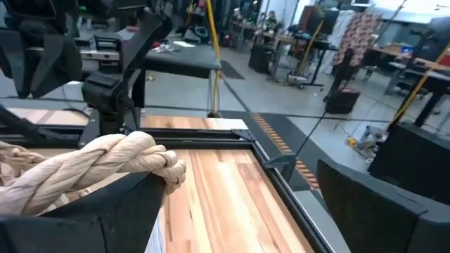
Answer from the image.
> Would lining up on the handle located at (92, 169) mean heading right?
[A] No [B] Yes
A
